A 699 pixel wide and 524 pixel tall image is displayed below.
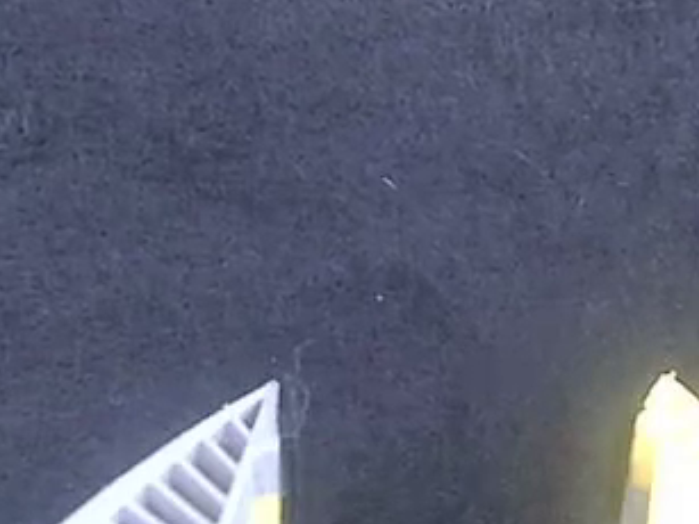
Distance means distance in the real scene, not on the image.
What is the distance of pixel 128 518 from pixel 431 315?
3.04 inches

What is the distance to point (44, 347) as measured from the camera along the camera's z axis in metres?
0.155

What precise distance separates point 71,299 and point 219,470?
4.9 cm

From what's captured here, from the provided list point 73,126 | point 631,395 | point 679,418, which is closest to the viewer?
point 679,418

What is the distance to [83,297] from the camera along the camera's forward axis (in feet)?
0.511

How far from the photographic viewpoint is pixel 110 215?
0.513ft

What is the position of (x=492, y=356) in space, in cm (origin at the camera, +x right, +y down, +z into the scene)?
(2.4, 1.6, 17.5)

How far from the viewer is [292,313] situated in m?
0.165

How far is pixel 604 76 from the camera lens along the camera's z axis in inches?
7.04

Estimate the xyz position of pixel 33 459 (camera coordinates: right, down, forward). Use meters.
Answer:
(-0.046, 0.029, 0.155)

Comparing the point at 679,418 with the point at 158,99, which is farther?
the point at 158,99

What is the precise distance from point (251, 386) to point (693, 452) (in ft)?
0.242

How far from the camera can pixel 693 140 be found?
0.185m

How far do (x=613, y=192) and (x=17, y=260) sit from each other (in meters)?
0.099

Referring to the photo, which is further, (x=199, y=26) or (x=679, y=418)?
(x=199, y=26)

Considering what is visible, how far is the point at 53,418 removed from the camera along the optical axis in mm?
156

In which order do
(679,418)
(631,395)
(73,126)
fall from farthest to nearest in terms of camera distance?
(631,395) → (73,126) → (679,418)

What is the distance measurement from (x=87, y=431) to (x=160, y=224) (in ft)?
0.108

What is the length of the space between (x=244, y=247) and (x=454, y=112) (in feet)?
0.136

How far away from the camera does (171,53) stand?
0.157m

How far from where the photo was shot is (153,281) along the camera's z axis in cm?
15.9

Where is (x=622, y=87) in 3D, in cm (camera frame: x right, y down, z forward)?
(4.8, -3.1, 18.0)
